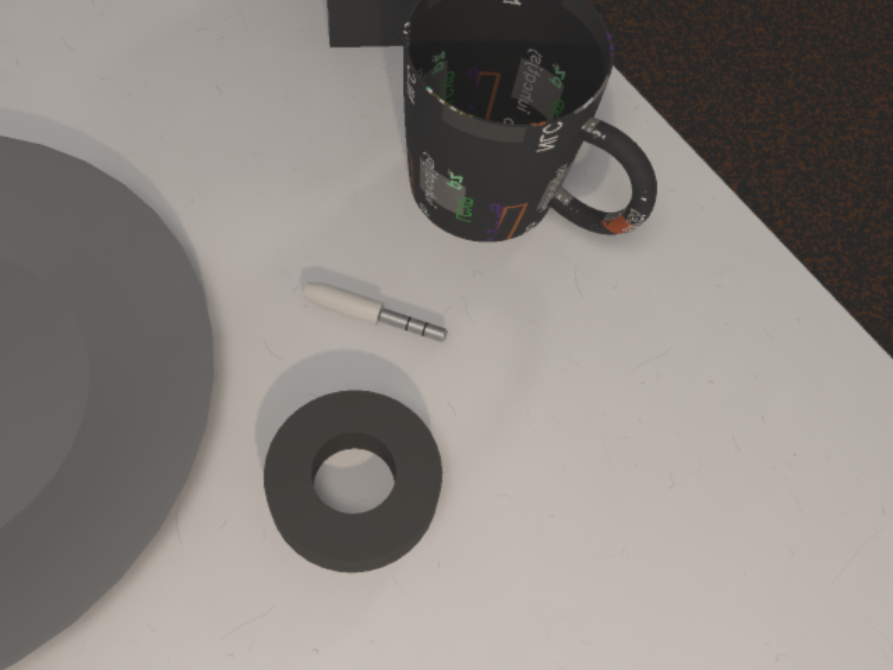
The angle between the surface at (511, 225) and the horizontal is 84°.
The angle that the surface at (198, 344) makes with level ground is 13°.
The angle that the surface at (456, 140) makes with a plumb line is 2°.
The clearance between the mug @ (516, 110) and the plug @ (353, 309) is 1.9 inches.
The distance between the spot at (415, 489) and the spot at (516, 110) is 7.7 inches.
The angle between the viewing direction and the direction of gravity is 27°.
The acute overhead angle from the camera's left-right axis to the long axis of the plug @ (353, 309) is 18°.
